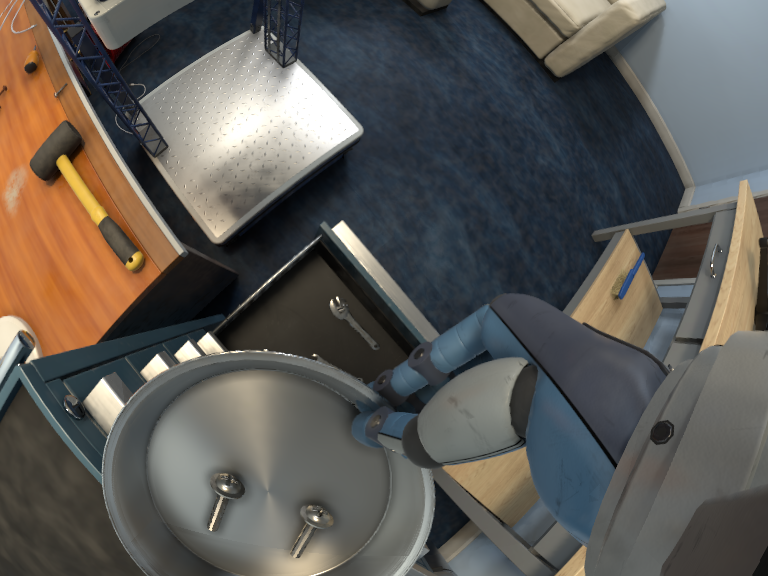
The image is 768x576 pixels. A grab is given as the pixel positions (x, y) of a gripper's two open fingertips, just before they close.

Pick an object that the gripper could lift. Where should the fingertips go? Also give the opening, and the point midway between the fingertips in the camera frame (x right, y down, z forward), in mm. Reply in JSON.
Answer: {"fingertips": [[276, 504], [355, 513]], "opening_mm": 40, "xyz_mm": [-33, 110, 142]}

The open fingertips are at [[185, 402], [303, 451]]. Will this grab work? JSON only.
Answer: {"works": false, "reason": "misses"}

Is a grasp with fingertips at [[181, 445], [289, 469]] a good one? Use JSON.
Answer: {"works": false, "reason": "slips"}

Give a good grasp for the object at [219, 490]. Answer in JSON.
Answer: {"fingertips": [[177, 449], [281, 506]]}

